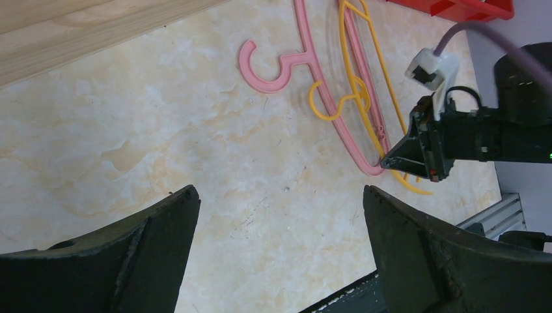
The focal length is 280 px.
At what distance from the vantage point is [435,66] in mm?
305

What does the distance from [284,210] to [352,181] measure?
132 mm

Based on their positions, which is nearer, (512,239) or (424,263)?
(424,263)

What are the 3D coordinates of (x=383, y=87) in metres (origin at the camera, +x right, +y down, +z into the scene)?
(0.188, -0.125, 0.511)

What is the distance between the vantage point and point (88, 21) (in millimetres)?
245

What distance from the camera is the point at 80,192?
27.2 cm

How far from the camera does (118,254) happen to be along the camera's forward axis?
0.250 ft

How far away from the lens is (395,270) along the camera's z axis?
10.6 centimetres

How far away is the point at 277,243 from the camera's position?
14.60 inches

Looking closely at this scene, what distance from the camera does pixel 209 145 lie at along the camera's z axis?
340 millimetres

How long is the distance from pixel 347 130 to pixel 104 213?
0.343m

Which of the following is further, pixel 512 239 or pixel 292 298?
pixel 512 239

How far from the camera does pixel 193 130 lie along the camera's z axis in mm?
333

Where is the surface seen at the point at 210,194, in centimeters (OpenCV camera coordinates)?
(-8.3, 4.5, 33.4)

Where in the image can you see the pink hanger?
[278, 85]

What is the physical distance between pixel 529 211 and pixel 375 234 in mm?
836

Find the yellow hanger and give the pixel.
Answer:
[361, 98]

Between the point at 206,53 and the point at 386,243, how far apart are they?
0.317 metres
